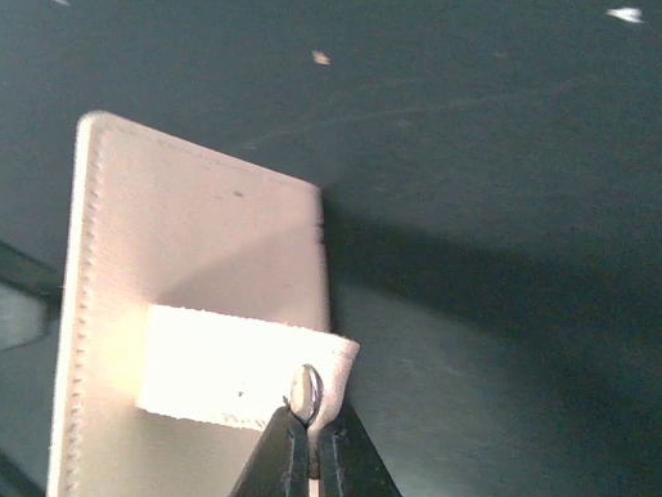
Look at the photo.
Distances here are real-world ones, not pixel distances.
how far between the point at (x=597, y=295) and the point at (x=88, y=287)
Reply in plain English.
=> Roughly 124 mm in a straight line.
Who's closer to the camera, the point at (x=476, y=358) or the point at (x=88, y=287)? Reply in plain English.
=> Going with the point at (x=88, y=287).
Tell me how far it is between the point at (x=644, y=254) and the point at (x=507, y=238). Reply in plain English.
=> Around 33 mm.
